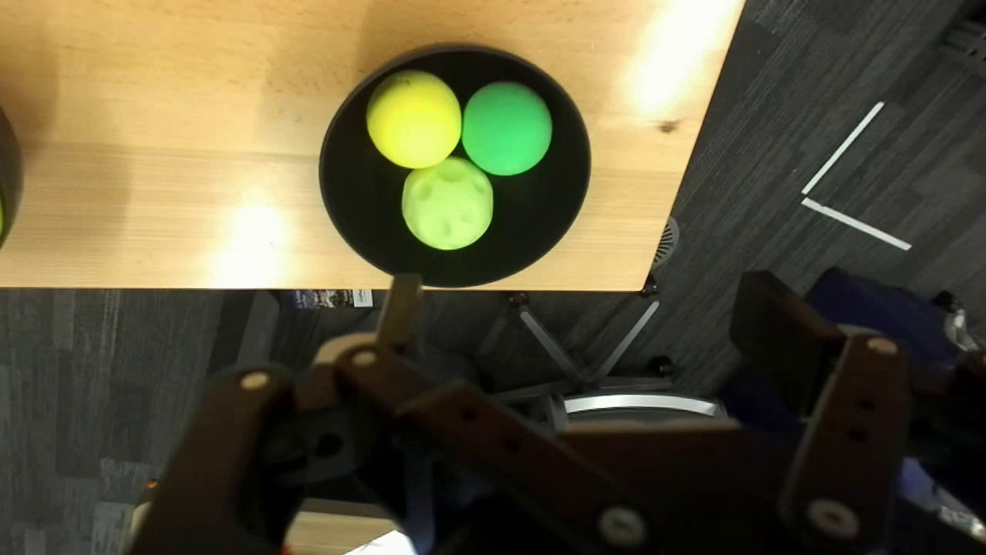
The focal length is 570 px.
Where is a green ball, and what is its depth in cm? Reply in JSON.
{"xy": [504, 116], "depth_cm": 35.2}
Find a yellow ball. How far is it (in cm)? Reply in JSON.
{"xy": [412, 110], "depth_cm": 34.1}
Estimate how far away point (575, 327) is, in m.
1.79
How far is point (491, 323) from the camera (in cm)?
172.9
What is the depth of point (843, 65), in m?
1.38
